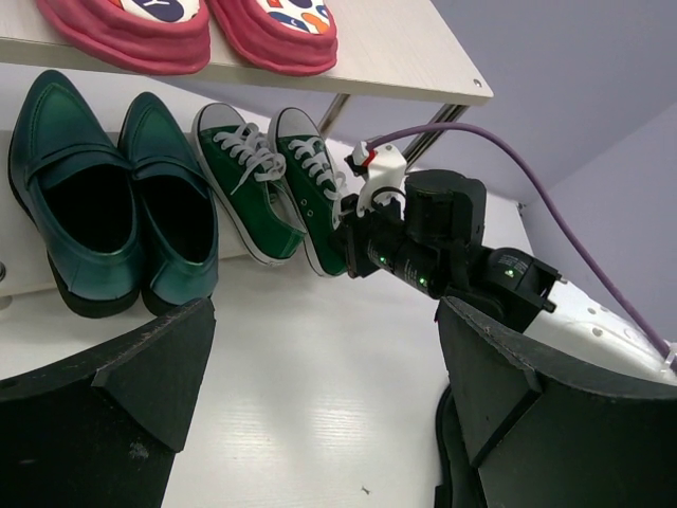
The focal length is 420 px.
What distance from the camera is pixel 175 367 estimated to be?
115mm

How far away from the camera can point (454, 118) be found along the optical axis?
48.2 centimetres

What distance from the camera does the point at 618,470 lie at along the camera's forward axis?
2.26 inches

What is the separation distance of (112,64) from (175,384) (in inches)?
6.91

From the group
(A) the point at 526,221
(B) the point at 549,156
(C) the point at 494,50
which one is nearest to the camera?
(C) the point at 494,50

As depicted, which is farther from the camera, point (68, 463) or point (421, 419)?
point (421, 419)

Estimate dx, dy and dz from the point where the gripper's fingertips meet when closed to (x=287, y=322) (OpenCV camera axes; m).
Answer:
(-0.072, 0.073, 0.443)

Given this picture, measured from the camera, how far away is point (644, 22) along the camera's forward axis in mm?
674

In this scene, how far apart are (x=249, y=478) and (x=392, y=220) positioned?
33.7cm

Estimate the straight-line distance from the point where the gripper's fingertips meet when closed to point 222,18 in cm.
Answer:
21.6

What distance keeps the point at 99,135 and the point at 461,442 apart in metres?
0.603

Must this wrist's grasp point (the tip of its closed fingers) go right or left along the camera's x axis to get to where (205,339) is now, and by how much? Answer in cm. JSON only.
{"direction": "left", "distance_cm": 4.1}

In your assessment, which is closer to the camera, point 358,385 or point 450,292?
point 450,292

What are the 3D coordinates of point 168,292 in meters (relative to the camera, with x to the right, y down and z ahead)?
(-0.168, 0.032, 0.400)

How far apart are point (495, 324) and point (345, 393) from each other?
502 millimetres

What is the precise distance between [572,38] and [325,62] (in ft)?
2.019

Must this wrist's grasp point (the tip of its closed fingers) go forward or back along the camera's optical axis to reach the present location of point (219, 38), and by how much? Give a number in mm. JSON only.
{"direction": "forward", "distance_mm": 119}

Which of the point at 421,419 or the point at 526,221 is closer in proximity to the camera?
the point at 421,419

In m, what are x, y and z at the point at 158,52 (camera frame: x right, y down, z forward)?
(-0.092, -0.104, 0.206)

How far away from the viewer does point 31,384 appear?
0.241ft

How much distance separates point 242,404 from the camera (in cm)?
51.0

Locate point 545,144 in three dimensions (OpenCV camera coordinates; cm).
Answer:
(44.9, -25.4, 90.5)

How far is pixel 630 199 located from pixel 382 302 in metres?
0.598

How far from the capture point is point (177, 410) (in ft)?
0.380

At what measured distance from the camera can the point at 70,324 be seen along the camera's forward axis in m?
0.464

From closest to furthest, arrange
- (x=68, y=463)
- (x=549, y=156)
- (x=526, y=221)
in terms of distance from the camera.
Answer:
(x=68, y=463) → (x=549, y=156) → (x=526, y=221)

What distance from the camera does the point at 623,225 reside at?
864 mm
